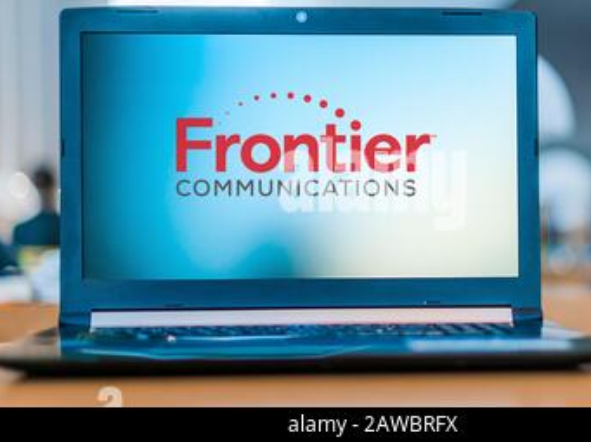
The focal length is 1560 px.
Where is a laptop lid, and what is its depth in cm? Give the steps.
Position in the image: (297, 158)
Edge pixels: (64, 158), (536, 158)
Apparent span = 536 - 64 = 472 px
Physical span ≈ 38.1 cm
Distance = focal length · physical span / apparent span = 1560 · 38.1 / 472 = 125.9 cm
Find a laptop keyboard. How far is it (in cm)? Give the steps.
Position in the image: (302, 331)
Edge pixels: (90, 335), (510, 328)
Apparent span = √((510 - 90)² + (335 - 328)²) = 420 px
Physical span ≈ 31.7 cm
Distance = focal length · physical span / apparent span = 1560 · 31.7 / 420 = 117.7 cm
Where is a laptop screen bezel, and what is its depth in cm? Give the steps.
Position in the image: (293, 288)
Edge pixels: (61, 170), (536, 174)
Apparent span = √((536 - 61)² + (174 - 170)²) = 475 px
Physical span ≈ 38.4 cm
Distance = focal length · physical span / apparent span = 1560 · 38.4 / 475 = 126.1 cm
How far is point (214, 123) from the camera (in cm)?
125.5
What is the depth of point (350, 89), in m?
1.274
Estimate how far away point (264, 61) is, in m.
1.276
